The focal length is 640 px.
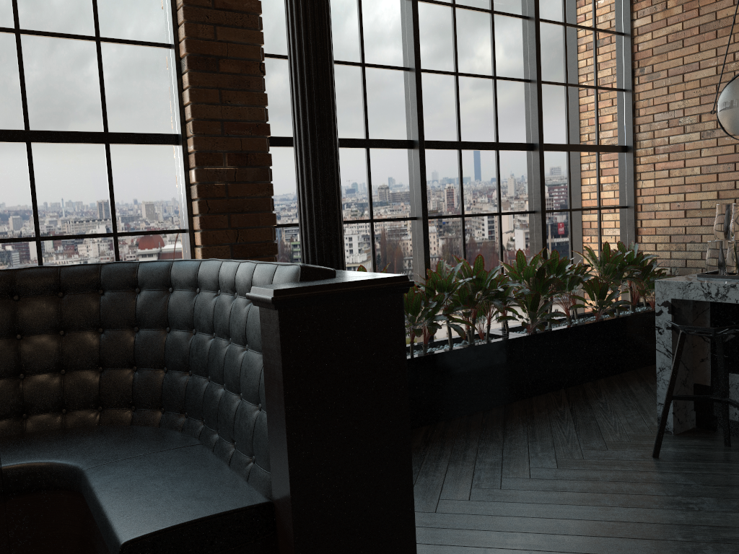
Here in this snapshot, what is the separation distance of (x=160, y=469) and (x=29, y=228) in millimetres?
1829

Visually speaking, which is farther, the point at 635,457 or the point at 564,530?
the point at 635,457

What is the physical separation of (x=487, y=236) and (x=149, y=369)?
121 inches

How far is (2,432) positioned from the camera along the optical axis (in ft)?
9.00

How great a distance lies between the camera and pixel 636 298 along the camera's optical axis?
18.1 feet

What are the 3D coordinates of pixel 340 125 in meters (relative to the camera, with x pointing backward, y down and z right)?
(-4.35, -1.03, -0.19)

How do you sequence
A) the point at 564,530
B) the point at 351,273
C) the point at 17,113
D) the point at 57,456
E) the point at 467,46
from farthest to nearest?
the point at 467,46
the point at 17,113
the point at 564,530
the point at 57,456
the point at 351,273

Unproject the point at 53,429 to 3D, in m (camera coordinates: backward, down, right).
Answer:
(-2.79, 0.67, -1.38)

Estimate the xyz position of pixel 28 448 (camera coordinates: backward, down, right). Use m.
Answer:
(-2.52, 0.68, -1.34)

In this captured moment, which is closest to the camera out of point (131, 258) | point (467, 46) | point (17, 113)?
point (17, 113)

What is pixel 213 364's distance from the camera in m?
2.50

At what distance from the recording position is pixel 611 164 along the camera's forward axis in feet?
19.2

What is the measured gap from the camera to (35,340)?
284cm

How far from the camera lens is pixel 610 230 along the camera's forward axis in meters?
5.90

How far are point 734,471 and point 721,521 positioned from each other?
60 centimetres

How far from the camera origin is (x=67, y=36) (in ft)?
11.3

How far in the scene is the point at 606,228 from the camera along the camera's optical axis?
5865 millimetres

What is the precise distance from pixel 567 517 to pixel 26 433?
237cm

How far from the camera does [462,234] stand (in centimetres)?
495

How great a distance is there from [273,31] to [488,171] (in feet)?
6.52

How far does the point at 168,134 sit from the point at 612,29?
420 cm

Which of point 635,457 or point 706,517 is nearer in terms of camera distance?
point 706,517

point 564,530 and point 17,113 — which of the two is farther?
point 17,113
